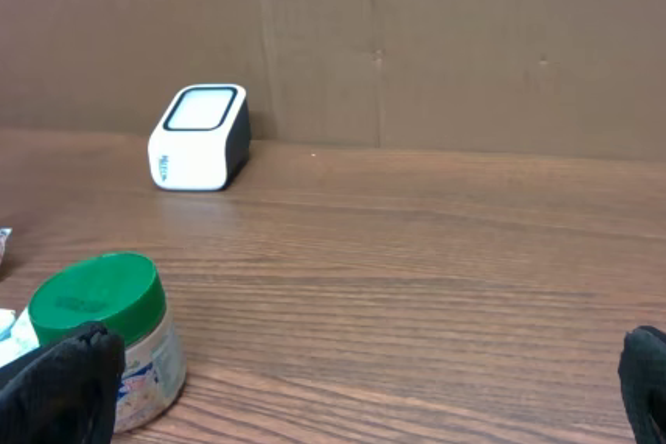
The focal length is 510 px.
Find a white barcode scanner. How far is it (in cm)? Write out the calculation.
Position in the image: (201, 137)
Opposite edges: (151, 137), (249, 137)
Size in pixels = 249 - 151 = 98 px
Real size ≈ 10.9 cm
Distance = focal length * real size / size in pixels = 510 * 10.9 / 98 = 56.7 cm
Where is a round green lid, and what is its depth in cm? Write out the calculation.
Position in the image: (108, 290)
Opposite edges: (31, 299), (164, 299)
Size in pixels = 164 - 31 = 133 px
Real size ≈ 6.9 cm
Distance = focal length * real size / size in pixels = 510 * 6.9 / 133 = 26.5 cm
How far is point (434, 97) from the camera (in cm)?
61.2
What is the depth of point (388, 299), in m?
0.386
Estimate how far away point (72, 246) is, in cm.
47.2
